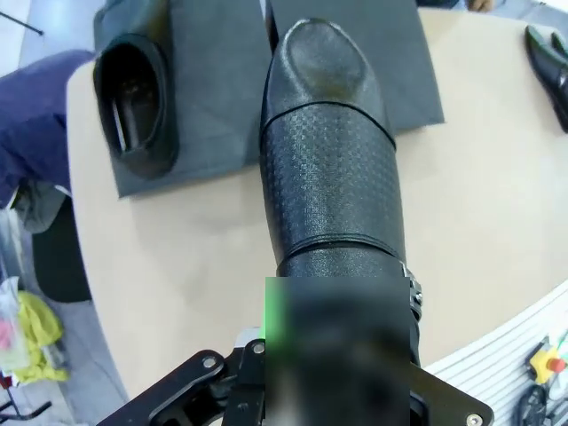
Q: Estimate how far from the lens the stand seen at (223, 98) is.
A) 0.19 metres B) 0.35 metres
A: B)
Q: Estimate the distance between the camera and the held loafer seen at (327, 151).
A) 0.07 metres B) 0.15 metres
A: B)
Q: What's the z-distance of the spot at pixel (54, 214) from the camera?
A) 2.36 metres B) 1.41 metres C) 0.50 metres D) 0.84 metres
A: D)
Q: How far from the camera would you say the spot at pixel (473, 176) is?
A) 0.91 metres B) 0.47 metres C) 1.76 metres D) 0.24 metres
A: B)
Q: From where this photo was taken, how far away is the spot at pixel (480, 54)?
A) 0.30 metres B) 0.50 metres
A: B)
